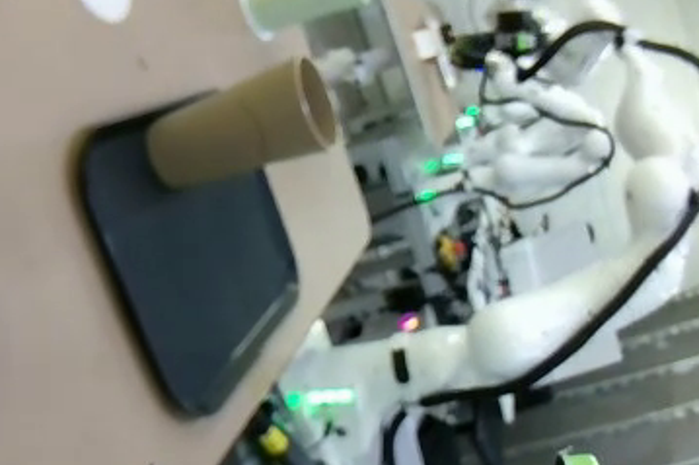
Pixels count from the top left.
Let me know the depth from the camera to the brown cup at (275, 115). roughly 56.9 cm
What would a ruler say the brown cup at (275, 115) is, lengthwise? roughly 16.9 cm
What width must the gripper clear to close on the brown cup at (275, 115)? roughly 7.0 cm
